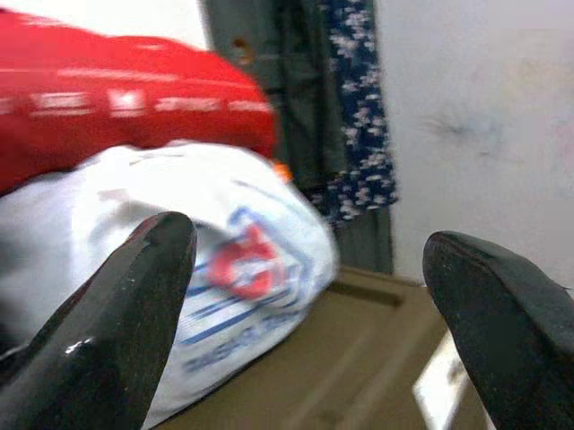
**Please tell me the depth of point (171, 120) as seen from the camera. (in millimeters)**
roughly 396 mm

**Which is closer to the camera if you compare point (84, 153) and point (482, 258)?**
point (482, 258)

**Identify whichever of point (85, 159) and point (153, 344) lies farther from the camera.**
point (85, 159)

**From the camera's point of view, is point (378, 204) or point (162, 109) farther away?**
point (378, 204)

